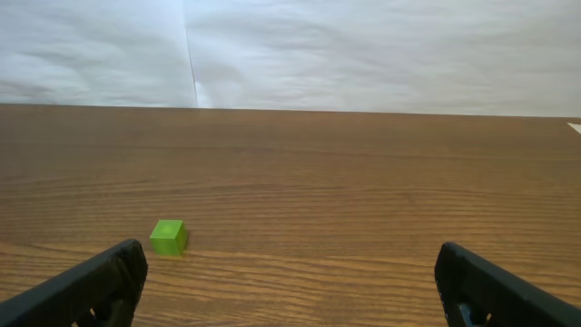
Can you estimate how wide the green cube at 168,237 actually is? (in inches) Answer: Approximately 1.5 inches.
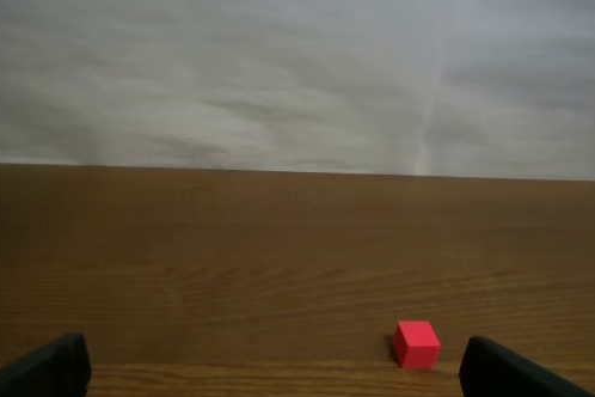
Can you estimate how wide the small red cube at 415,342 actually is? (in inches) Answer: Approximately 1.4 inches.
